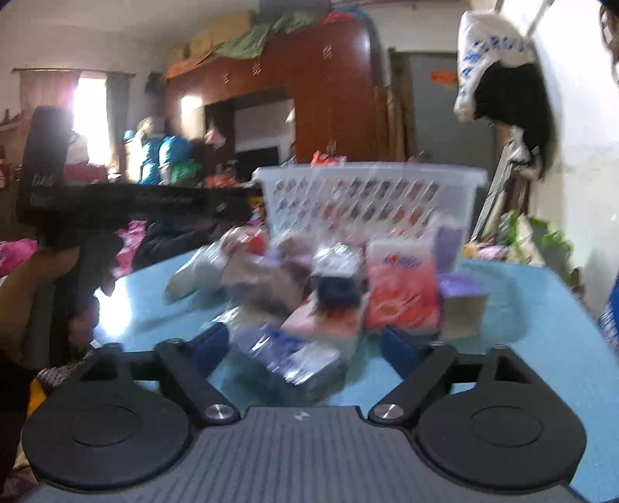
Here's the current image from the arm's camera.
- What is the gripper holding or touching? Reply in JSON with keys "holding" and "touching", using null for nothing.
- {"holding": null, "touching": null}
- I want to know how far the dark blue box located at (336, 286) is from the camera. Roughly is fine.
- 19 centimetres.
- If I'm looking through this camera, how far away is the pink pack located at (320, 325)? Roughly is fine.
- 19 centimetres.
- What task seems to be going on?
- Small packs on a blue table seem to be being picked up, perhaps to go in the white basket.
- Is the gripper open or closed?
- It's open.
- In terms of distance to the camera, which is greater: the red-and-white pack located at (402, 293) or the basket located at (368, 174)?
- The basket.
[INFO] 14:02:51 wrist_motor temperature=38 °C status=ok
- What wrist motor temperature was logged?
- 38 °C
